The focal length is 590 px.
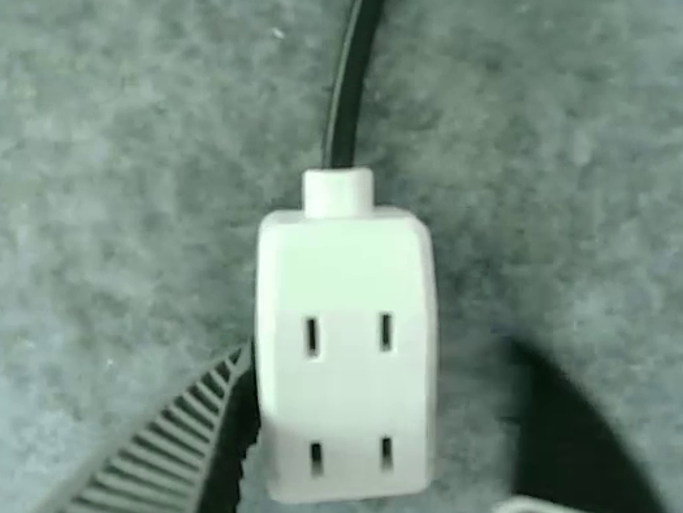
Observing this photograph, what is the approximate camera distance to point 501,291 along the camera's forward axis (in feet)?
0.401

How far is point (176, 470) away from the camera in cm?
8.5

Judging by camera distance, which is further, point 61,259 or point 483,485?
point 483,485

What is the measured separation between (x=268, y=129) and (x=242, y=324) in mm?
40

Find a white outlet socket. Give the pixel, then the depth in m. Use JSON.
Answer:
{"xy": [344, 291], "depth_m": 0.092}

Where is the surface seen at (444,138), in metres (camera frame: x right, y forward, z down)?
(0.019, 0.110, -0.022)

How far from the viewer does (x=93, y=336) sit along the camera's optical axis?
117 millimetres

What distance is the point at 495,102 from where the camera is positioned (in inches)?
4.25

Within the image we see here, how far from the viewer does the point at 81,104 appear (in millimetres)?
101

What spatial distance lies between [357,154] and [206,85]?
30 millimetres

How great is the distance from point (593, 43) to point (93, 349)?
111 millimetres

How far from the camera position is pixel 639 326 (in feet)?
0.421

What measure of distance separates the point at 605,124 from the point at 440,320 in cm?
4.9

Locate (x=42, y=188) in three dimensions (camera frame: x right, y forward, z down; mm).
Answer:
(-55, 106, -12)

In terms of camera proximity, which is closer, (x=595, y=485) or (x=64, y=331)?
(x=595, y=485)

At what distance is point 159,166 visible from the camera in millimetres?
106

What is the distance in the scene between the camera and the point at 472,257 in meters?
0.119

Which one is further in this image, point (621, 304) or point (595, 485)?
point (621, 304)
